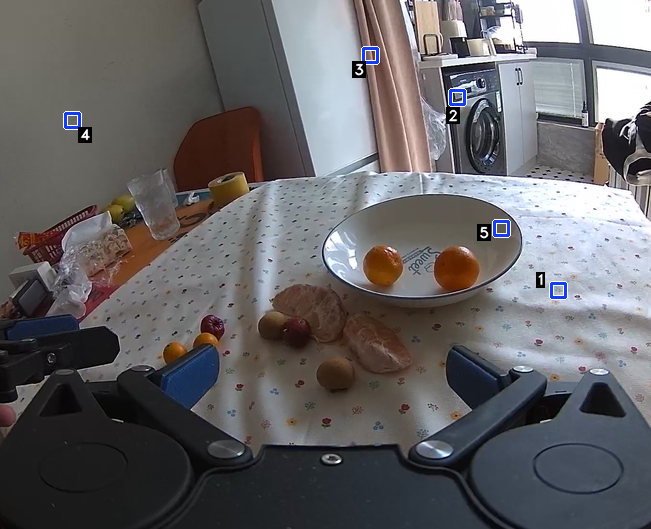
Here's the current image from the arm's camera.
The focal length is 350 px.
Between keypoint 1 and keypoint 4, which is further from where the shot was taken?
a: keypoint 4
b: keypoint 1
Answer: a
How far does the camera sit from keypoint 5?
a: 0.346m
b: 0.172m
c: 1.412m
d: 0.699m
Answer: a
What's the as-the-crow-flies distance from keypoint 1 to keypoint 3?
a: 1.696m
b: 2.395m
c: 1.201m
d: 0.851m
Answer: c
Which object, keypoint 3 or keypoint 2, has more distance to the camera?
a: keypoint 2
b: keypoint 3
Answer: a
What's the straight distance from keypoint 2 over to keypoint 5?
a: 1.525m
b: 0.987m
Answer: a
